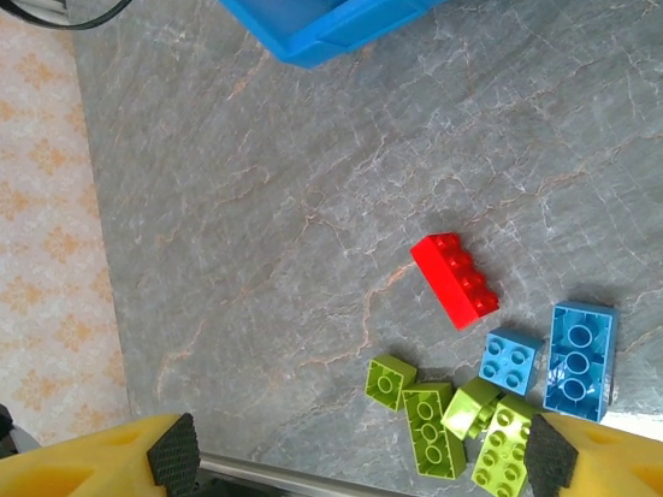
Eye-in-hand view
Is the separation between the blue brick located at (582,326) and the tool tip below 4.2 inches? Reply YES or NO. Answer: NO
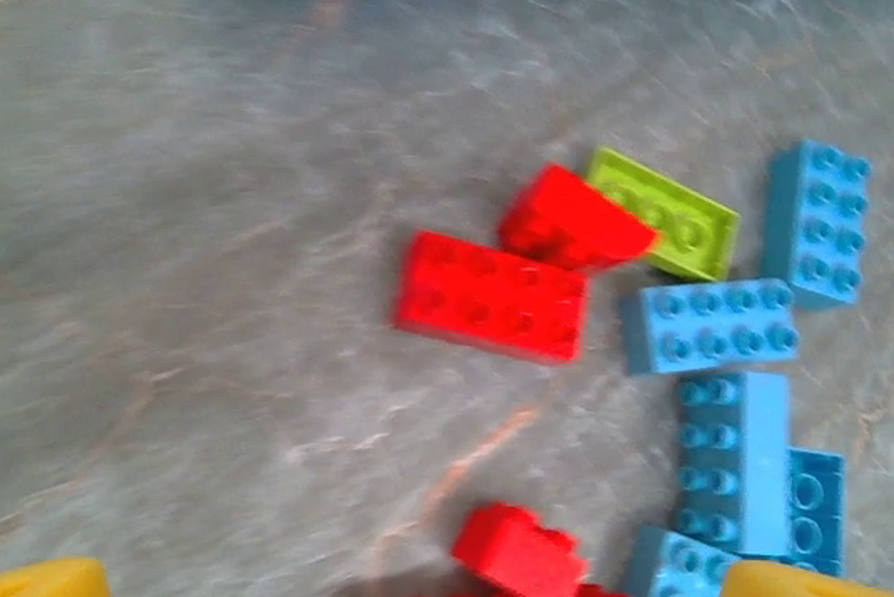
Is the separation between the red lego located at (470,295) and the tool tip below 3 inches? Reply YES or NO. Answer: NO
